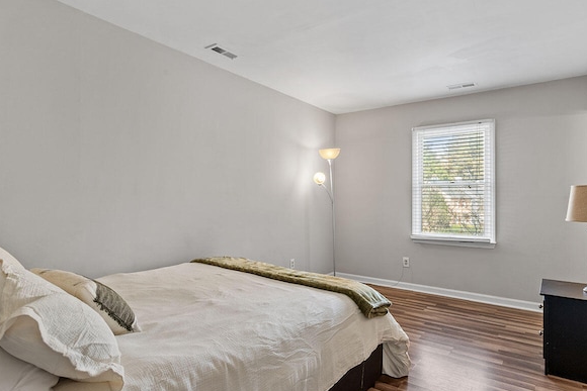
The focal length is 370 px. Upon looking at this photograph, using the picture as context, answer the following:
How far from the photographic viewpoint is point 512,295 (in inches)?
160

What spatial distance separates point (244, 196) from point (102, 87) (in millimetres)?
1677

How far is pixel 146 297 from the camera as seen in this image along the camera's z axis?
81.5 inches

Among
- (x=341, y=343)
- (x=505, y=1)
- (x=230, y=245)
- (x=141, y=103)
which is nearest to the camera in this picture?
(x=341, y=343)

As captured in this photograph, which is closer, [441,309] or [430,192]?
[441,309]

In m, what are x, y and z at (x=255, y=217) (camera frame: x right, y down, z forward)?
(-0.41, 0.24, 3.94)

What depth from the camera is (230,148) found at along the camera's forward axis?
3.65 m

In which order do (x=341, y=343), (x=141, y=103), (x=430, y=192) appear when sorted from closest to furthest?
1. (x=341, y=343)
2. (x=141, y=103)
3. (x=430, y=192)

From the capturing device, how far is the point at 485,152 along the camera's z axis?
4.25 metres

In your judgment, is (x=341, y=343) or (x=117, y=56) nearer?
(x=341, y=343)

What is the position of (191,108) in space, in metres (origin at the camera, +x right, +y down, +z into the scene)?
(-0.91, -0.78, 3.27)

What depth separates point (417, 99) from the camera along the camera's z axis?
4.59m

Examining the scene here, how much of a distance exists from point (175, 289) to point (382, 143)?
3.54m

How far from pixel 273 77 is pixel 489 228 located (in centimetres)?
294

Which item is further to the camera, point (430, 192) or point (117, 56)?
point (430, 192)

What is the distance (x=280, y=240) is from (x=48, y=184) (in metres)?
2.51

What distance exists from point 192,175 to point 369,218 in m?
2.66

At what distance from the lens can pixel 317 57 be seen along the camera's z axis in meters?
3.26

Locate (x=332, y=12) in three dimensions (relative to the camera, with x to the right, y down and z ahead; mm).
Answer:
(261, -1236, 2491)

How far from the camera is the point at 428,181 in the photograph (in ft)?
15.1

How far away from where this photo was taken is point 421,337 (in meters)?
3.12

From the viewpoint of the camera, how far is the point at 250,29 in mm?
2740

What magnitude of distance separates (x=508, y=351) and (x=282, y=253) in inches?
92.8
